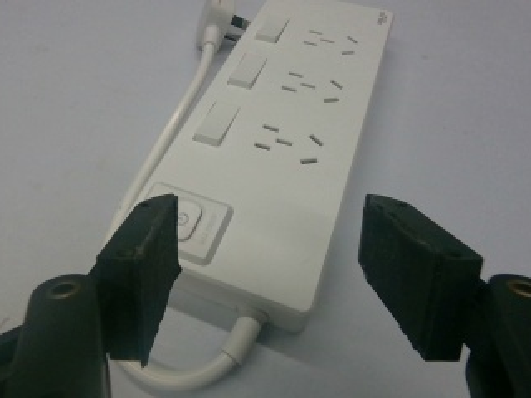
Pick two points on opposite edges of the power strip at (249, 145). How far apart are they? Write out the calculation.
Physical size ≈ 8.3 cm
Edges: (181, 127), (347, 173)
Size in the image = sqrt((347 - 181)^2 + (173 - 127)^2) = 172 px
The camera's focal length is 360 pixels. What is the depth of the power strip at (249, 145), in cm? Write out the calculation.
Depth = focal length * physical size / size in the image = 360 * 8.3 / 172 = 17.4 cm
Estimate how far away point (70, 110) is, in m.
0.22
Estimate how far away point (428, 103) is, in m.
0.23
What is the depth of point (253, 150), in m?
0.17
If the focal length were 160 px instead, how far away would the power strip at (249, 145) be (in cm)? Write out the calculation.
Depth = focal length * physical size / size in the image = 160 * 8.3 / 172 = 7.7 cm
